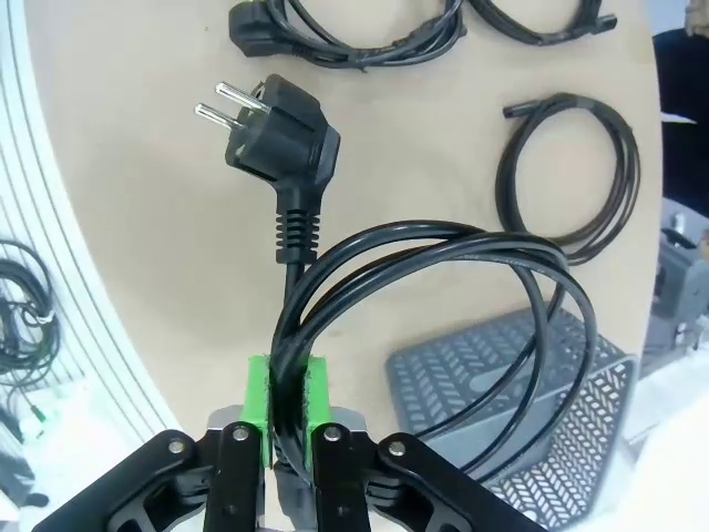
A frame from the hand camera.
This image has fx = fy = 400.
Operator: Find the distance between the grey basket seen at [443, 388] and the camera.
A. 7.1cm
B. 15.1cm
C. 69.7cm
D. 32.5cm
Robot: D.
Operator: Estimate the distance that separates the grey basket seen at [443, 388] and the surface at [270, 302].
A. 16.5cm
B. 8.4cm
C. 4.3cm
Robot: A.
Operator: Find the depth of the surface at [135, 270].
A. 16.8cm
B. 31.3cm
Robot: B.
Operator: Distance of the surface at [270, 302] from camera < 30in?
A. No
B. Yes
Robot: B.
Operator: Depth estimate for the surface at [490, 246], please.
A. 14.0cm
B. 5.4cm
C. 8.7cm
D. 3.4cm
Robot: A.
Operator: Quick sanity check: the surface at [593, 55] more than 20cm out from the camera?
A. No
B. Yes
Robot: B.
